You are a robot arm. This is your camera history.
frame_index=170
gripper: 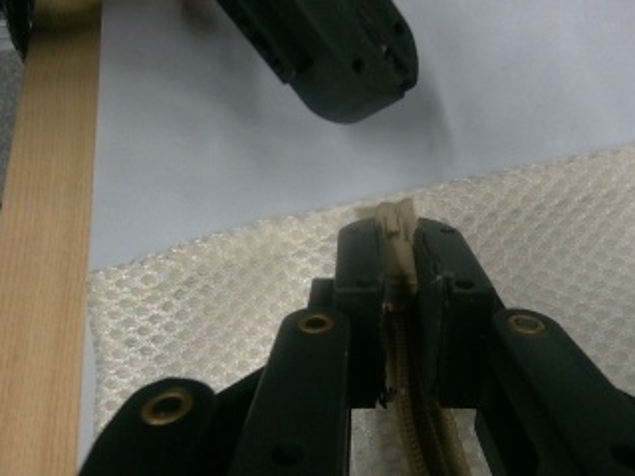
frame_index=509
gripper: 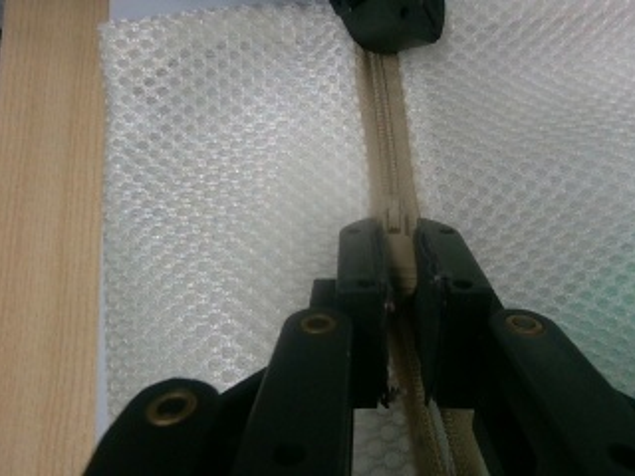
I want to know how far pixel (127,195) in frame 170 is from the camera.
About 142 millimeters.
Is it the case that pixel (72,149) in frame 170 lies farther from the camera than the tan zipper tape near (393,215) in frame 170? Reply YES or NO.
YES.
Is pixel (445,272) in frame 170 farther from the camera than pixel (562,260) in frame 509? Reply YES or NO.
NO.
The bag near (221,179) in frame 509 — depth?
About 125 millimeters.
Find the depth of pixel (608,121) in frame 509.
About 118 millimeters.
